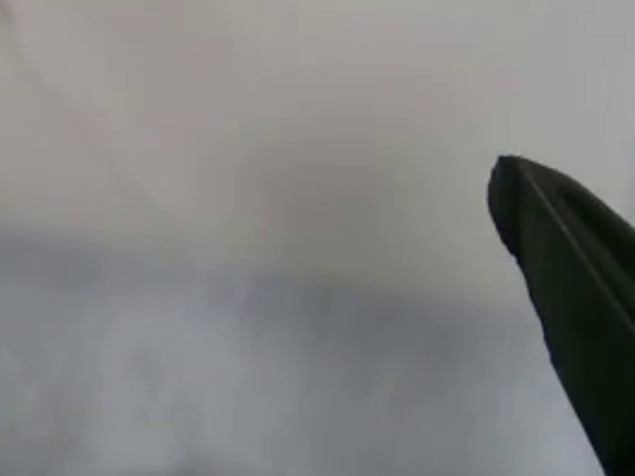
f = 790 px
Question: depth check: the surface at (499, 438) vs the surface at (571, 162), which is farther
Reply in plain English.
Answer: I think the surface at (499, 438).

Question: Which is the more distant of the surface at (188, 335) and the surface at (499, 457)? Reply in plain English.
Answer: I think the surface at (188, 335).

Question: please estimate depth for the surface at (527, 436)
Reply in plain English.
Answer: The camera is 796 millimeters from the surface at (527, 436).

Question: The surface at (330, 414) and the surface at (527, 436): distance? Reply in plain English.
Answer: About 185 millimeters apart.

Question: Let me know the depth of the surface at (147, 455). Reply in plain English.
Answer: I'd say 875 millimeters.

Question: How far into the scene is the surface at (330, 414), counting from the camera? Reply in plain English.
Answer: 847 millimeters from the camera.

